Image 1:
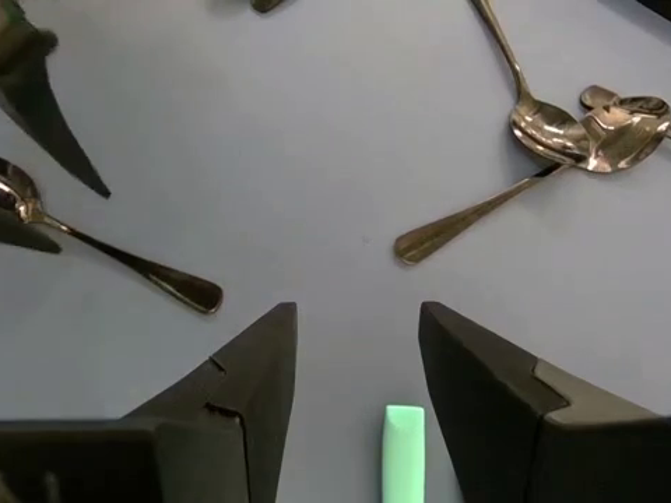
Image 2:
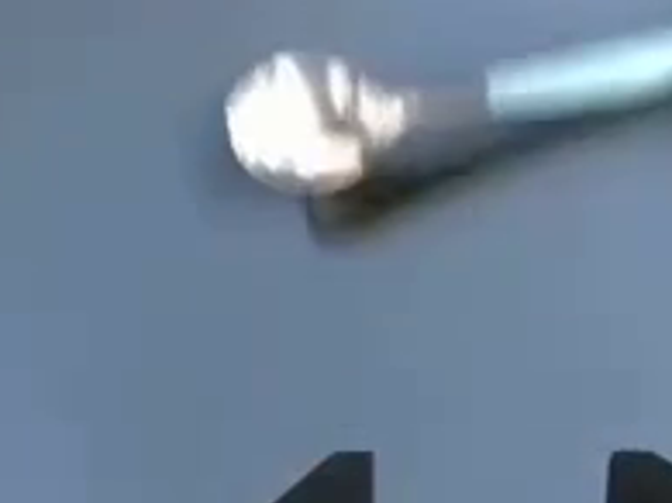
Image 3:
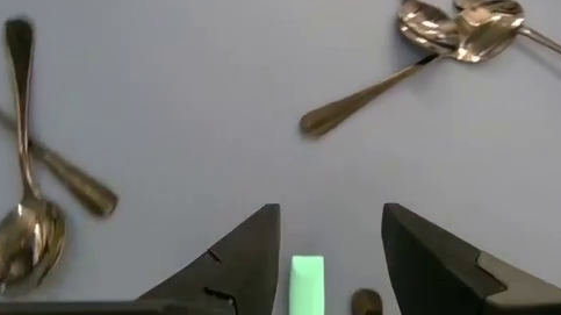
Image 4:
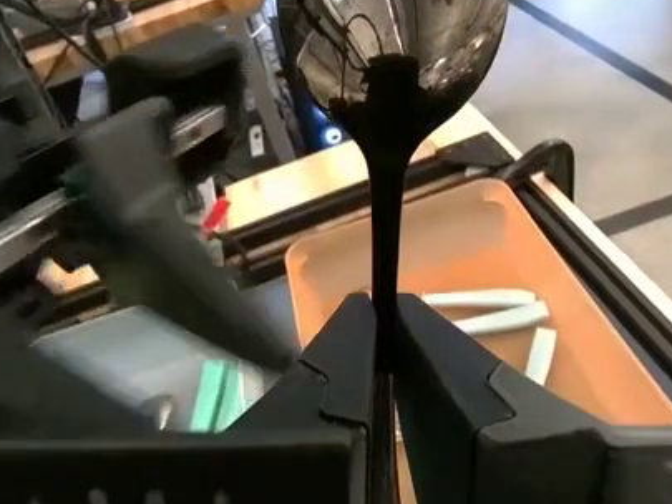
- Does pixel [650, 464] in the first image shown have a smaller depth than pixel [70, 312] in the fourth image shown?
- Yes.
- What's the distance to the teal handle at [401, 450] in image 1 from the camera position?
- About 21.2 cm.
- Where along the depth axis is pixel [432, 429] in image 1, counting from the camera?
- About 22.4 cm.
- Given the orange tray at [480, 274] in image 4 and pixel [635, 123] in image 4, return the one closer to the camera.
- The orange tray at [480, 274] in image 4.
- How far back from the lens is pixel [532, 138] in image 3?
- About 24.5 cm.
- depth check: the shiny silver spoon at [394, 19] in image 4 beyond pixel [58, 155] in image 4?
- No.
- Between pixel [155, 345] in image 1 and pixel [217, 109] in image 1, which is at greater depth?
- Pixel [217, 109] in image 1.
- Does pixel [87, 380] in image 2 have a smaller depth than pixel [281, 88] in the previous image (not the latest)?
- No.
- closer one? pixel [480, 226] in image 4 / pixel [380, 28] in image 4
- Pixel [380, 28] in image 4.
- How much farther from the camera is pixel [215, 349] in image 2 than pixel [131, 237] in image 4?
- 16.5 cm.
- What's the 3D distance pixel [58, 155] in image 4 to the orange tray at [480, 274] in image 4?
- About 37.3 cm.
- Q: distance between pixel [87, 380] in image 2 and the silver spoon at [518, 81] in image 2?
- About 14.0 cm.
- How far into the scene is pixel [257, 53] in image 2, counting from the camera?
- About 30.8 cm.
